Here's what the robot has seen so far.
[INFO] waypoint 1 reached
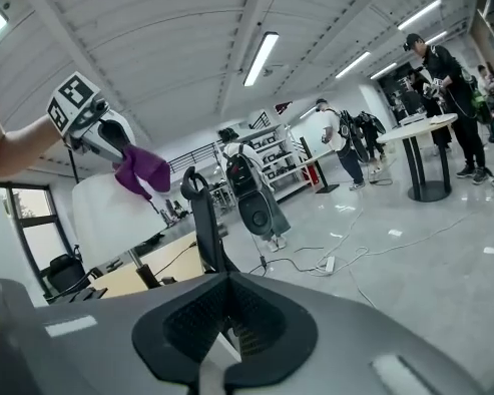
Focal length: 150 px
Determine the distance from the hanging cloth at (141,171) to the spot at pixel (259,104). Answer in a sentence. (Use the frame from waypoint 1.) A string stretched from the hanging cloth at (141,171) to the spot at pixel (259,104) would measure 15.1 ft.
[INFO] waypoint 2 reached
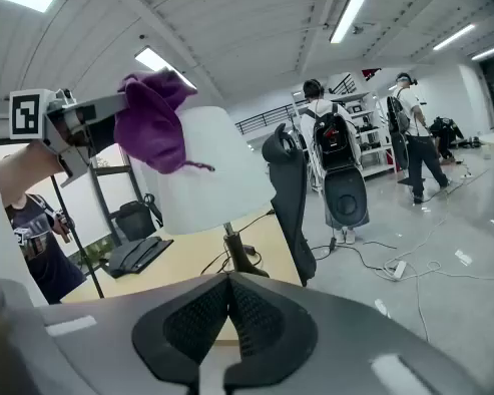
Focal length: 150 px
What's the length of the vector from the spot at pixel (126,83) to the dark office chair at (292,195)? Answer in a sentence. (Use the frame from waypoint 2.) The distance separating the spot at pixel (126,83) and the dark office chair at (292,195) is roughly 2.1 ft.
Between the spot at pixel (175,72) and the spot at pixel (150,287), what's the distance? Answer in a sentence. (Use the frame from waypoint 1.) The spot at pixel (175,72) and the spot at pixel (150,287) sit about 9.0 ft from each other.
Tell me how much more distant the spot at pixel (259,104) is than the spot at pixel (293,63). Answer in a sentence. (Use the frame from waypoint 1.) Seen from the camera, the spot at pixel (259,104) lies further off than the spot at pixel (293,63) by about 4.1 ft.
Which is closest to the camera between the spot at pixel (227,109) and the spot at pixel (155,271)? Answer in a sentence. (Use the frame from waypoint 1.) In the depth comparison of the spot at pixel (227,109) and the spot at pixel (155,271), the closer one is the spot at pixel (155,271).
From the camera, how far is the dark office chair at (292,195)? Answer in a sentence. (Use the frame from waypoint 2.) The dark office chair at (292,195) appears at a camera distance of 2.1 ft.
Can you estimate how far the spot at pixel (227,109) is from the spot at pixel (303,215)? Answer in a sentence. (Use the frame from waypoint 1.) The distance separating the spot at pixel (303,215) and the spot at pixel (227,109) is roughly 10.9 ft.
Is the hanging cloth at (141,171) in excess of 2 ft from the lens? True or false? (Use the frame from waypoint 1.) false
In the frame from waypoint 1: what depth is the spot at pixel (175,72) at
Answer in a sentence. Relative to the camera, the spot at pixel (175,72) sits at a depth of 5.8 ft.
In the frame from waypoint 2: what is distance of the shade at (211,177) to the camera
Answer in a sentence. By my estimate, the shade at (211,177) is 0.6 ft from the camera.
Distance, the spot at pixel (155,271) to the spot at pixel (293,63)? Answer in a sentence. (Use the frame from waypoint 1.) The spot at pixel (155,271) and the spot at pixel (293,63) sit about 14.0 ft from each other.
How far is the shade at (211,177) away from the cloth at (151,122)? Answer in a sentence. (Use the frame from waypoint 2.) The distance from the shade at (211,177) to the cloth at (151,122) is 0.4 ft.
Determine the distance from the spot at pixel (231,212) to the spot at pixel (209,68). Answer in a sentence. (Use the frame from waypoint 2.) The segment joining the spot at pixel (231,212) and the spot at pixel (209,68) has a length of 9.9 ft.
